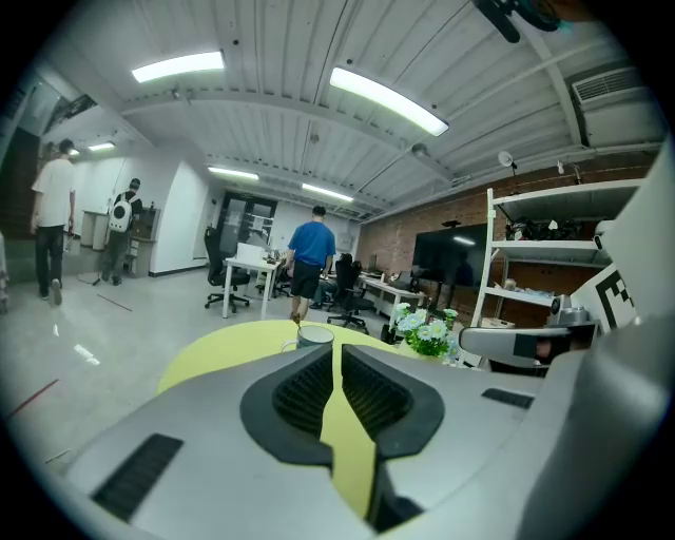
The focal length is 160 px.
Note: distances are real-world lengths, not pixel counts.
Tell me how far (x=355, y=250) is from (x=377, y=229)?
4.494 ft

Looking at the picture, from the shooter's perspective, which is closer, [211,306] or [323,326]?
[323,326]

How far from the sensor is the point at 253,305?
2.645 metres

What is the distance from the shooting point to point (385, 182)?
11.750ft

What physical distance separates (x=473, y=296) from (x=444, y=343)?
242.8 cm

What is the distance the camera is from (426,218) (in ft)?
10.402

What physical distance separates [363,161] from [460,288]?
9.850 feet

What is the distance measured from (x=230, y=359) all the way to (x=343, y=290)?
243.1cm

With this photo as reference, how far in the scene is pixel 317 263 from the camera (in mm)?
2020

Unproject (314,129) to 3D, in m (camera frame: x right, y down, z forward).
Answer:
(-0.370, -2.347, 2.197)

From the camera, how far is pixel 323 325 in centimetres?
68.0

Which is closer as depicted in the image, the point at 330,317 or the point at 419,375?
the point at 419,375

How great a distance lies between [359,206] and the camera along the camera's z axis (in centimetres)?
526.6

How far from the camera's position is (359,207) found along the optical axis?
207.37 inches

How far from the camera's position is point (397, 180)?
11.063 feet

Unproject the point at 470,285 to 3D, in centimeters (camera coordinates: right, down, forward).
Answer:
(169.8, 21.9, 168.2)

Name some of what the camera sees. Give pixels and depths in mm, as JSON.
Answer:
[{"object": "cup", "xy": [313, 336], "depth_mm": 317}]

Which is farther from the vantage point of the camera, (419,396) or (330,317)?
(330,317)
